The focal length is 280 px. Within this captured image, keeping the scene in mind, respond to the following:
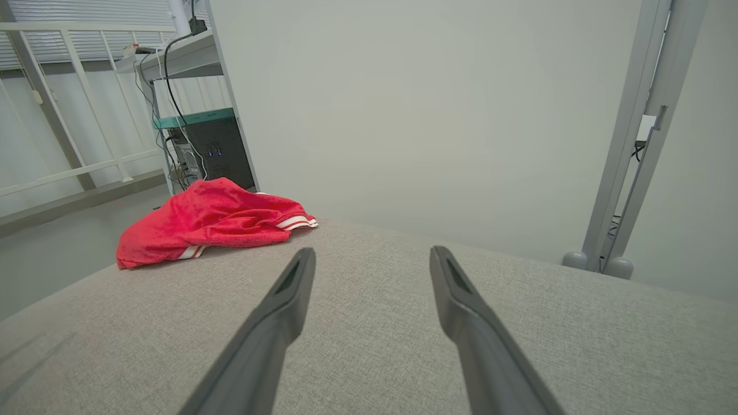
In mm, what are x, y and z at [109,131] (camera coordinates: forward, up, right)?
(2115, 762, -1987)

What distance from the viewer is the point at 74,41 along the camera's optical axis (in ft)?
6.041

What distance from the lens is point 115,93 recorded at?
6.909 feet

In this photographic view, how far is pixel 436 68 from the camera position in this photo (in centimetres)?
53.7

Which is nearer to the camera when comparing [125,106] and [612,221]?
[612,221]

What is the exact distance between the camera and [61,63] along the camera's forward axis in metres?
1.815

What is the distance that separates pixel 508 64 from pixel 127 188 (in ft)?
8.752

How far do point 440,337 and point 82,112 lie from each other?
290.4 cm

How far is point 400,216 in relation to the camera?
28.92 inches

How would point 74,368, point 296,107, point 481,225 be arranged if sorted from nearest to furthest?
point 74,368, point 481,225, point 296,107

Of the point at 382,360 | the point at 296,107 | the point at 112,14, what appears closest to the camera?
the point at 382,360

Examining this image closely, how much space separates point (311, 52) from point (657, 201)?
74.9cm

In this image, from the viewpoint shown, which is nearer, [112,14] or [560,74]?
[560,74]

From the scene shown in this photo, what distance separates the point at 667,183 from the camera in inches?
16.71

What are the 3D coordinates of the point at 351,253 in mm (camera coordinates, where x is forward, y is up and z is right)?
(357, -28, -21)

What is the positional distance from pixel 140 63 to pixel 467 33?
132.6 centimetres

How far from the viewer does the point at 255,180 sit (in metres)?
1.028

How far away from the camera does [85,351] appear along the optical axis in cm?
24.5

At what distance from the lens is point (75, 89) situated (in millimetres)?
1902

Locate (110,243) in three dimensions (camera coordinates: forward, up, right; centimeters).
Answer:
(203.3, -9.4, -188.7)

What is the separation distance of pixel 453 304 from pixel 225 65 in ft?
3.369

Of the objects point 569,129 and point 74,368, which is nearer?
point 74,368
